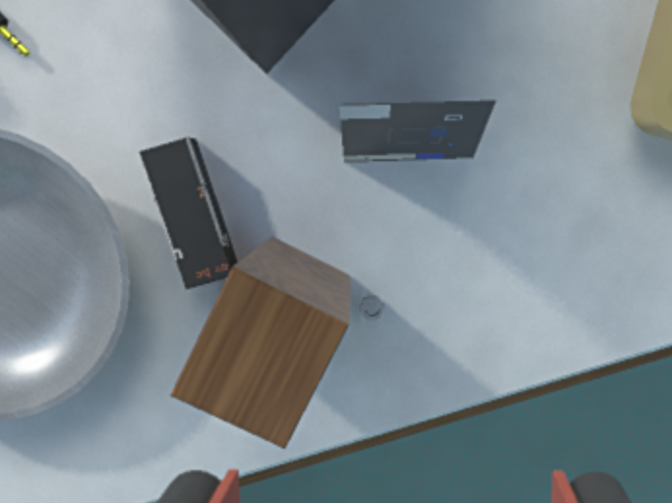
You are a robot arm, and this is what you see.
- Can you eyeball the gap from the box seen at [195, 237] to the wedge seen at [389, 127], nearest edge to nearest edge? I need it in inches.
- 2.2 in
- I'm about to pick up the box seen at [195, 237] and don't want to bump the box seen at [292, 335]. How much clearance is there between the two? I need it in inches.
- 0.2 in
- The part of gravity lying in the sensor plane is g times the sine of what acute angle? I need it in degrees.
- 6°
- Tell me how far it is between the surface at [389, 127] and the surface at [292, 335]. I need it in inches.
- 4.2 in
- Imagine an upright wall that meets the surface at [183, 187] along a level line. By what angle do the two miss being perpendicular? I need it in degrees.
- 0°
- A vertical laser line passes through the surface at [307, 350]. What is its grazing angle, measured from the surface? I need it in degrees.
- 90°
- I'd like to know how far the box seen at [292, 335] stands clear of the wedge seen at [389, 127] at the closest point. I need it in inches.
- 1.6 in
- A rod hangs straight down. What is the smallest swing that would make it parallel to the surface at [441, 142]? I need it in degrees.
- 18°
